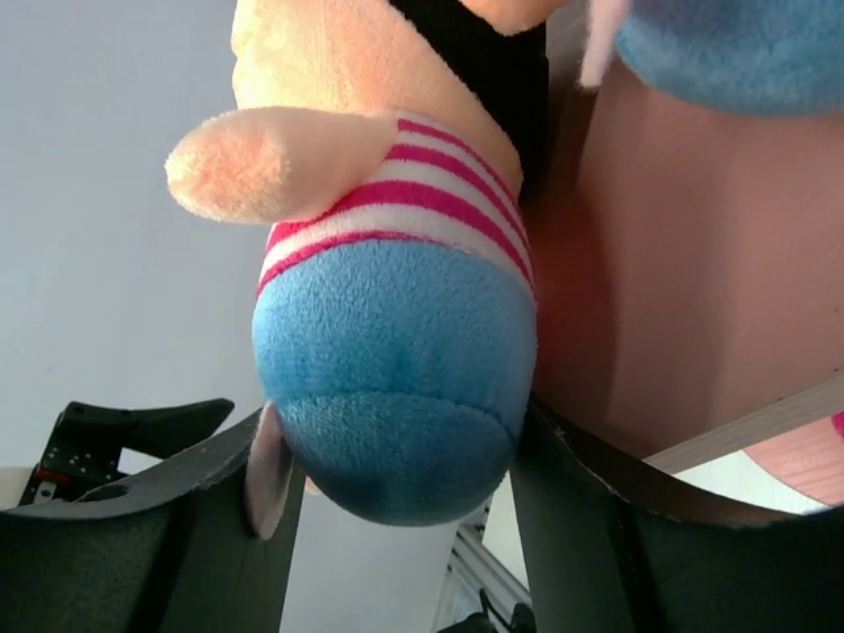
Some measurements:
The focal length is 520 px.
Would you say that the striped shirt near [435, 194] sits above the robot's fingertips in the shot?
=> yes
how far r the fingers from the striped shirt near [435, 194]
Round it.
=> roughly 6 centimetres
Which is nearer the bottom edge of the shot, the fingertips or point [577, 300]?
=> the fingertips
